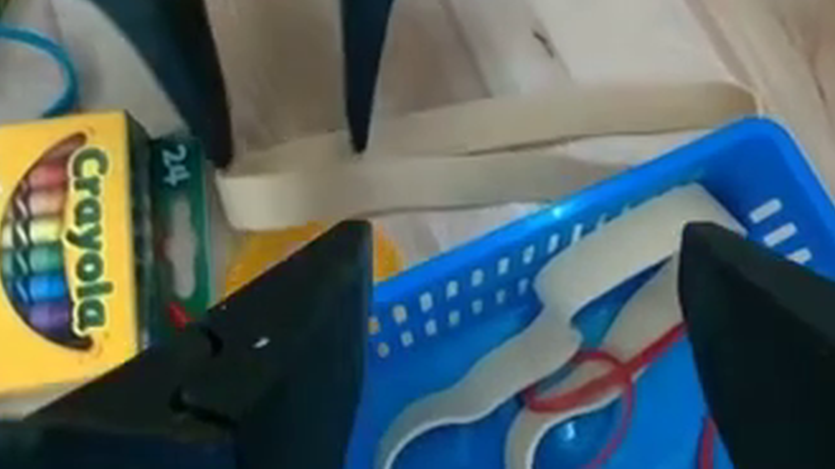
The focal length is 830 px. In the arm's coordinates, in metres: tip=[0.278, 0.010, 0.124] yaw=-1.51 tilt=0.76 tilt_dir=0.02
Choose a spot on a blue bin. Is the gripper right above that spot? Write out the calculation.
Blue bin: at (458, 302)
Spot straight below the gripper: (469, 368)
Error right in the image ≈ -0.004 m
Error up in the image ≈ 0.014 m
Image right, in the arm's axes = (cos(yaw), sin(yaw)) = (cos(-1.51), sin(-1.51)) = (0.061, -0.998)
Image up, in the arm's axes = (-sin(yaw), cos(yaw)) = (0.998, 0.061)
Move = error right · image right + error up · image up = -0.004 · (0.061, -0.998) + 0.014 · (0.998, 0.061) = (0.014, 0.005) m
New position = tip + move = (0.278, 0.010) + (0.014, 0.005) = (0.292, 0.015) m
Distance to move = √(0.014² + 0.005²) = 0.015 m
Lined up (within 0.02 m)? 0.015 < 0.02, so yes
